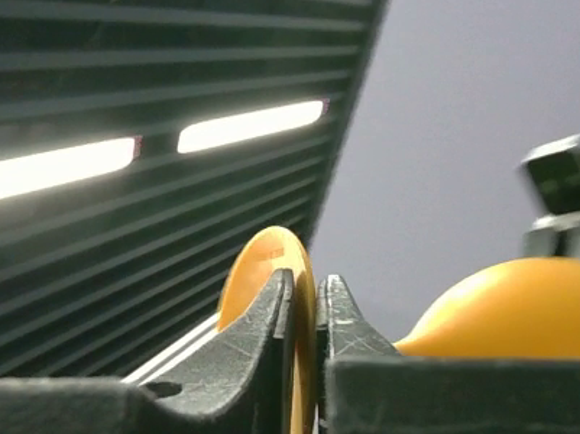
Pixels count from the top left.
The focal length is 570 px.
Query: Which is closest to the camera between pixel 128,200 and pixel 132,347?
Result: pixel 128,200
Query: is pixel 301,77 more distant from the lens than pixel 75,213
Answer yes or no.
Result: Yes.
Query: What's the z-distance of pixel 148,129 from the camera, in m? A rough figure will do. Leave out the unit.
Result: 2.4
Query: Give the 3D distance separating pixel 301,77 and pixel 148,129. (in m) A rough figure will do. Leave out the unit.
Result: 1.1
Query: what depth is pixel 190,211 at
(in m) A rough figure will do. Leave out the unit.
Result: 3.0
